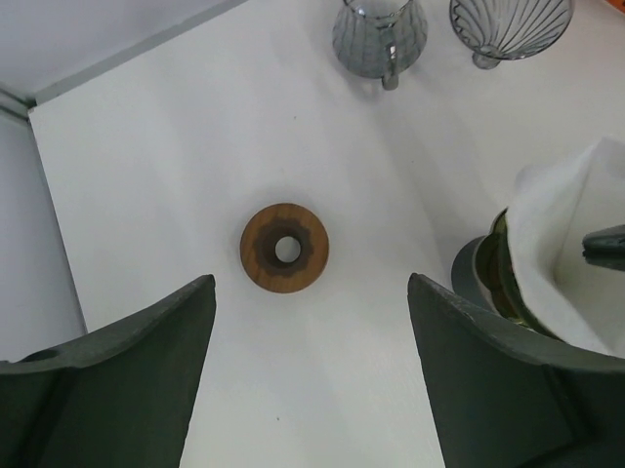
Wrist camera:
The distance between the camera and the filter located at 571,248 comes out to 23 centimeters.
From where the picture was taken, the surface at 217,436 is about 43 centimeters away.
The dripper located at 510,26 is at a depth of 41 centimeters.
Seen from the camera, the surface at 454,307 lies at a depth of 10 centimeters.
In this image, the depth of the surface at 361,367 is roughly 41 centimeters.
